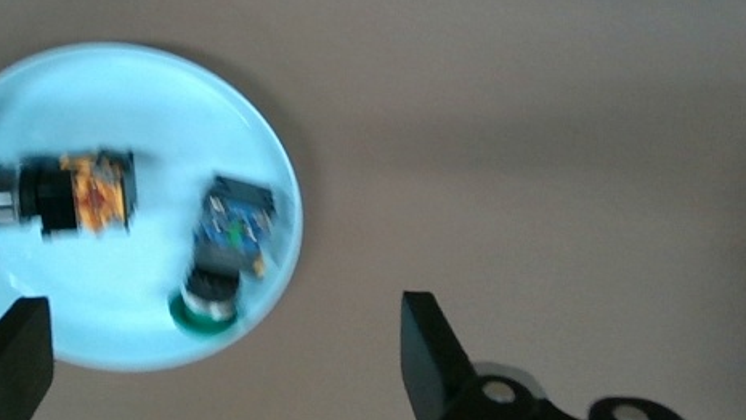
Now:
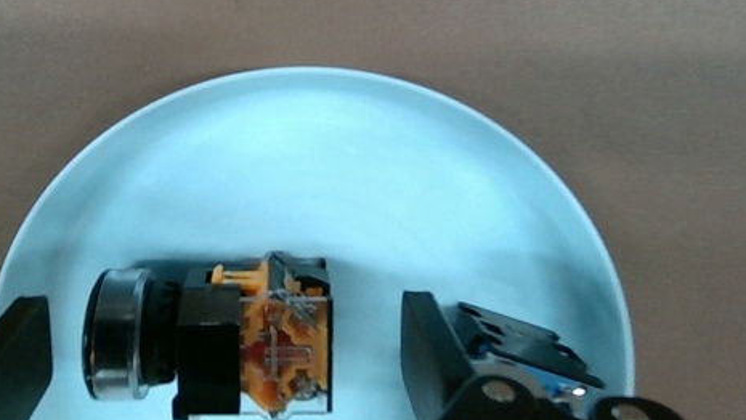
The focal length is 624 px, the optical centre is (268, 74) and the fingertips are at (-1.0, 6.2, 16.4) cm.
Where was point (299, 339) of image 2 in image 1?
[108, 197]
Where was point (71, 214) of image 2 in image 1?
out of view
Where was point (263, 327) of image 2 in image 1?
[88, 191]
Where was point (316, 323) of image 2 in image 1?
[116, 189]
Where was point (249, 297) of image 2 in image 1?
[80, 176]
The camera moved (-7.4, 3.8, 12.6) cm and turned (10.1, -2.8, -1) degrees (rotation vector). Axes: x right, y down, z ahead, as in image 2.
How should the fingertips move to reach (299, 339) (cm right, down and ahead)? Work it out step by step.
Same point in image 1: (108, 197)
Lens distortion: small
Without the rotation = (108, 197) rotated by (-10.1, 2.8, 1) degrees = (130, 312)
Disparity in x = 130 - 299 = -169 px
Pixels from centre = 130 - 268 = -138 px
Depth = (focal length × move right - pixels from centre × move ahead) / disparity = (624 × (-7.4) - (-138) × 12.6) / (-169) = (-4617.6 - (-1738.8)) / (-169) = -2878.8 / (-169) = 17.0 cm
Right of the camera = (x - centre x) × depth / focal length = (299 - 268) × 17.0 / 624 = 0.8 cm
Down from the camera = (y - centre y) × depth / focal length = (339 - 74) × 17.0 / 624 = 7.2 cm
From the fingertips = (right, down, depth) - fingertips = (0.8, 7.2, 17.0) - (-1.0, 6.2, 16.4) = (1.8, 1.0, 0.6) cm
Between the fingers? maybe
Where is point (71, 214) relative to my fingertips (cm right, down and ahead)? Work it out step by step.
Same point in image 1: out of view, so can't triangulate
Depth ≈ 18.3 cm
Right of the camera = (x - centre x) × depth / focal length = (71 - 268) × 18.3 / 624 = -5.8 cm
Down from the camera = (y - centre y) × depth / focal length = (214 - 74) × 18.3 / 624 = 4.1 cm
From the fingertips = (right, down, depth) - fingertips = (-5.8, 4.1, 18.3) - (-1.0, 6.2, 16.4) = (-4.8, -2.1, 1.9) cm
Between the fingers? no
